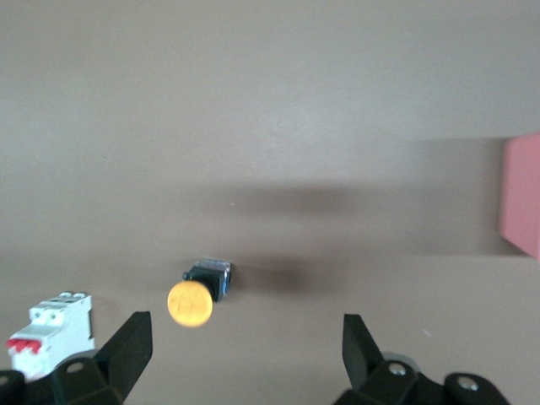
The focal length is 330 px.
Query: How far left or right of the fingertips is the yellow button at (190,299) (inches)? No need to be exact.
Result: Left: 2 in
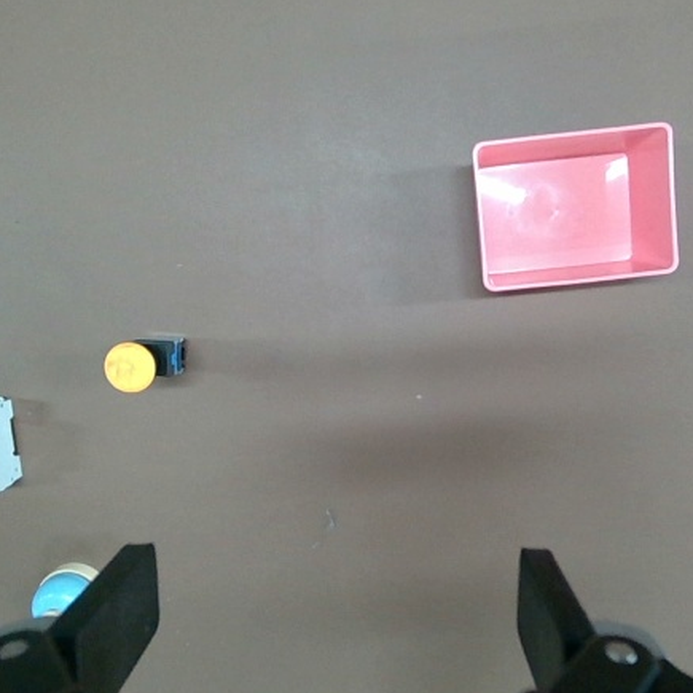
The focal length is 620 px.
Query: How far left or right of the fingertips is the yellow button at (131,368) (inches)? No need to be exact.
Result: Left: 7 in
